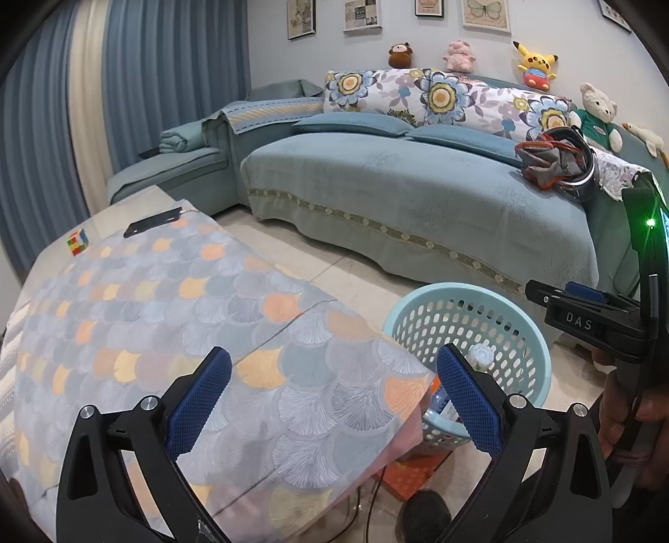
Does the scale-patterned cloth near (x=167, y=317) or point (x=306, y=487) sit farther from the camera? the scale-patterned cloth near (x=167, y=317)
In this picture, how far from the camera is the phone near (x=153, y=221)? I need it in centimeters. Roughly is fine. 51cm
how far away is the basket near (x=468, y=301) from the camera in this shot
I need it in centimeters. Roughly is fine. 41cm
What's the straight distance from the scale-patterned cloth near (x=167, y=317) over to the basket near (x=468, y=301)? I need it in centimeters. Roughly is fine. 47cm
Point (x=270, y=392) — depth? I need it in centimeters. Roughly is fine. 20cm
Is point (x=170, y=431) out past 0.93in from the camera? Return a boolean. true
